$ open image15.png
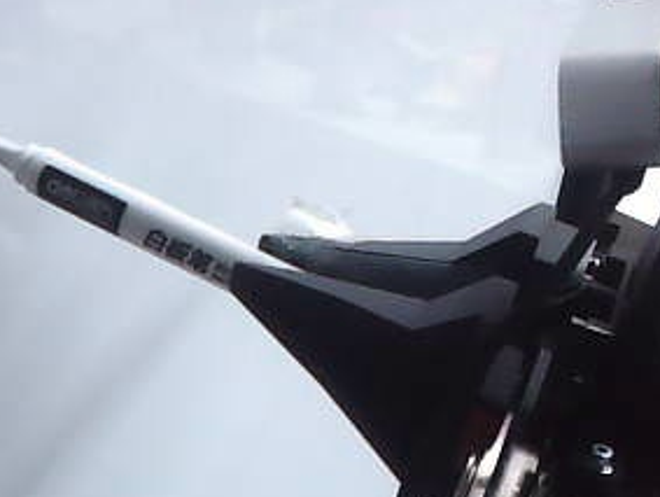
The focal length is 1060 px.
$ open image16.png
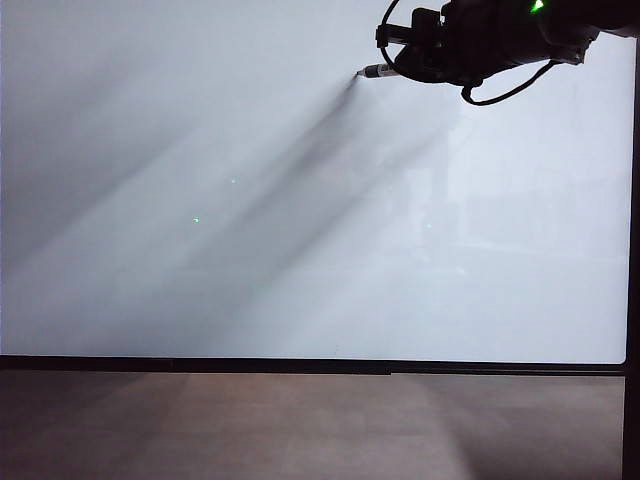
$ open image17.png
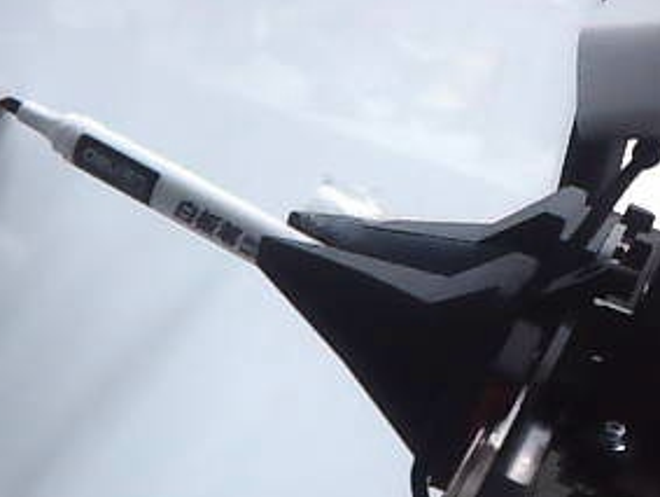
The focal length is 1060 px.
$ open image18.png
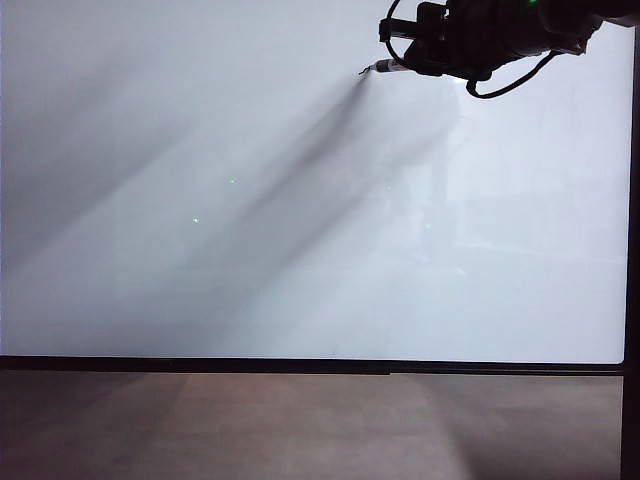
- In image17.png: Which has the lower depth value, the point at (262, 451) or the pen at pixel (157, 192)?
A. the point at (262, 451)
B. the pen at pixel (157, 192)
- B
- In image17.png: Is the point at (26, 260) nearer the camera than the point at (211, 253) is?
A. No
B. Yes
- B
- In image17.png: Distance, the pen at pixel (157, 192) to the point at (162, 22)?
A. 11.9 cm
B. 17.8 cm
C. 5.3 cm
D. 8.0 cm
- D
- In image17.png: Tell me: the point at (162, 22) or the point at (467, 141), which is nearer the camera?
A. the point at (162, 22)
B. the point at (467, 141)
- A
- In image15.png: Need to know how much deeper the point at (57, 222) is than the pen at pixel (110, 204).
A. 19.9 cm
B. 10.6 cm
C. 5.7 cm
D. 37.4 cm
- C
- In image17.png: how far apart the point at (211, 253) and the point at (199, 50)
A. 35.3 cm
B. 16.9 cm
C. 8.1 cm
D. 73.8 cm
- C
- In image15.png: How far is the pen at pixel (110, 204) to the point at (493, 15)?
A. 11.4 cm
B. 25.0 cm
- B
